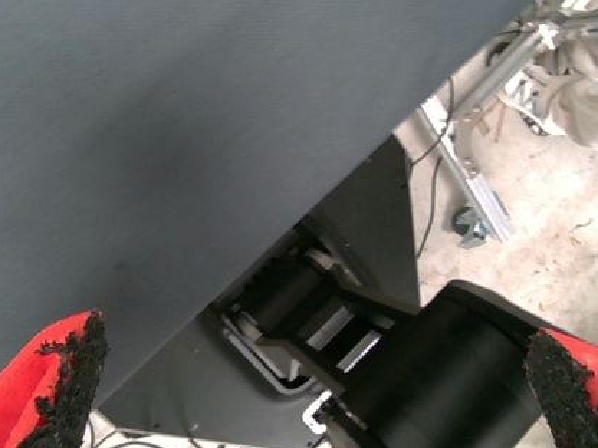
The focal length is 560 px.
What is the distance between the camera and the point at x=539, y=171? I'd say 5.1 feet.
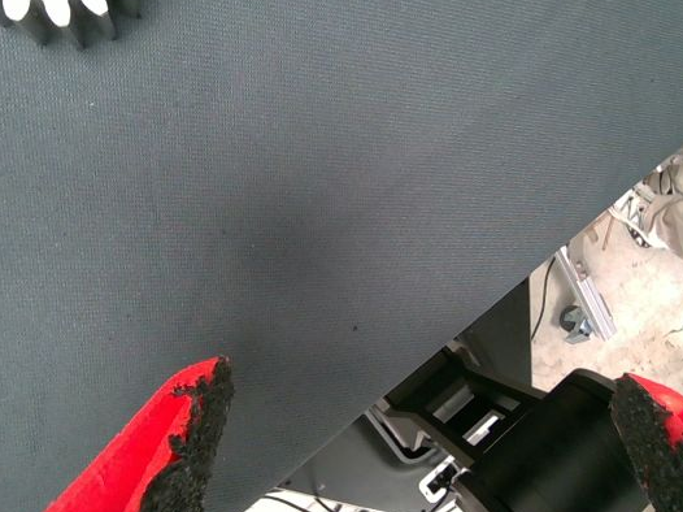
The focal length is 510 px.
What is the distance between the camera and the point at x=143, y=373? I'd say 0.5 feet.
